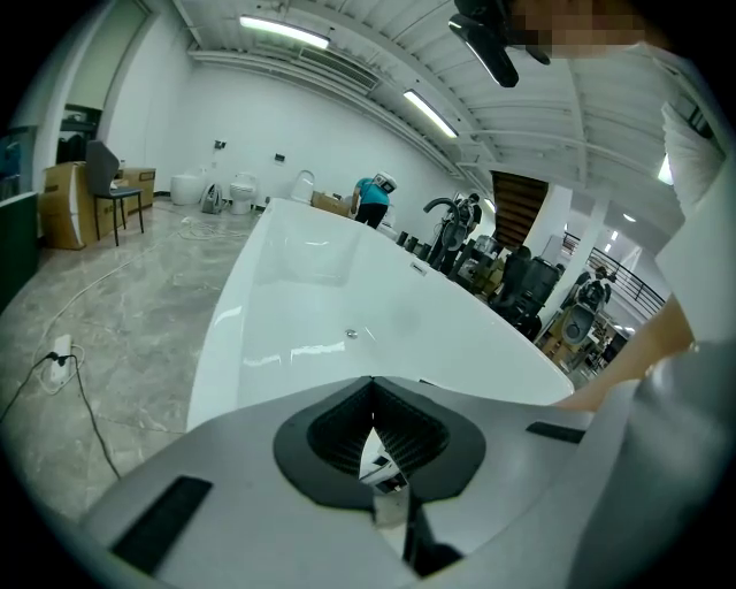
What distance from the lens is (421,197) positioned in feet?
12.505

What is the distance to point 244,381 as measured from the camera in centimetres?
43.2

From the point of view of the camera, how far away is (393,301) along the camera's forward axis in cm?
85.3

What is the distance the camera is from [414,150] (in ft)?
10.193

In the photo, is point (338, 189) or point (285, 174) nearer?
point (285, 174)

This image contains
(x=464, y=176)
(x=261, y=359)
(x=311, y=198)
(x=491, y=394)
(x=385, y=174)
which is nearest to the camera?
(x=491, y=394)

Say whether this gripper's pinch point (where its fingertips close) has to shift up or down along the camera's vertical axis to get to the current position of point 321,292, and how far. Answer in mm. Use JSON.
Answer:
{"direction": "up", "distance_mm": 62}

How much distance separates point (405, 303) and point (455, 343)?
295mm

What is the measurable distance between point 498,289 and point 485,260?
0.654 metres

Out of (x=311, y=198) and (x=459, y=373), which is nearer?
(x=459, y=373)

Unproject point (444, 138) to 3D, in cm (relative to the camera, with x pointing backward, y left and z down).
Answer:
(-271.2, -155.1, -322.3)

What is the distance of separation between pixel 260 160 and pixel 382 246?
2995 mm

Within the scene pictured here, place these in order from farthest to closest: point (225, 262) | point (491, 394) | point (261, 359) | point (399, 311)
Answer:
point (225, 262), point (399, 311), point (261, 359), point (491, 394)

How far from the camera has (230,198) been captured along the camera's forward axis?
2.302 metres

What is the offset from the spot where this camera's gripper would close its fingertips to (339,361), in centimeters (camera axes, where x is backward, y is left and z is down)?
(-56.9, 12.9, 22.4)

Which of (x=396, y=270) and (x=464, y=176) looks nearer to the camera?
(x=396, y=270)

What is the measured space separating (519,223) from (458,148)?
7.198 feet

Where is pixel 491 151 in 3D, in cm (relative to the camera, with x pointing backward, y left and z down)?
(-218.1, -217.3, -254.7)

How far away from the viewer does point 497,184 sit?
2961 millimetres

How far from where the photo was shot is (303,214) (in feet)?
3.326

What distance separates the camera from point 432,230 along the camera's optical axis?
4.512 m

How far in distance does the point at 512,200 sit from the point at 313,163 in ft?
13.668

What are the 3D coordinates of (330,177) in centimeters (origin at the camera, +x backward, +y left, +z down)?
(-285.4, 72.3, -217.8)

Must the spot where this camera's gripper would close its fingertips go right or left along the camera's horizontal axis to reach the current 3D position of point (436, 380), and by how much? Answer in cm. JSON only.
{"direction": "right", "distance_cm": 24.6}

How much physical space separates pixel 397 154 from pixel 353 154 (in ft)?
3.187

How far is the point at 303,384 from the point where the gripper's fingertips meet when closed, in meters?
0.536

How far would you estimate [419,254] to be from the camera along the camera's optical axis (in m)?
0.828
